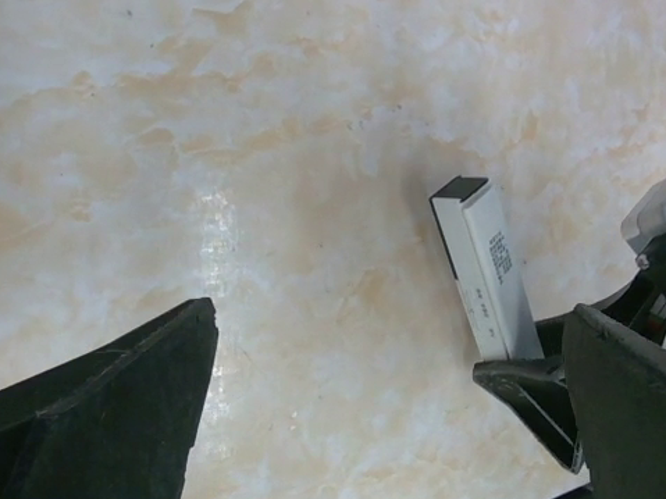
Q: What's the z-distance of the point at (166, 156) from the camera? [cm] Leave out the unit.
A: 26.5
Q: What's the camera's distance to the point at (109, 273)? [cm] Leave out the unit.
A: 25.8
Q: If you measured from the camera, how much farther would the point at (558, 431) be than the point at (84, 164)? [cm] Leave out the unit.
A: 6.4
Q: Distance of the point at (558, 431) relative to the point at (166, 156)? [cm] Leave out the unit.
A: 24.0
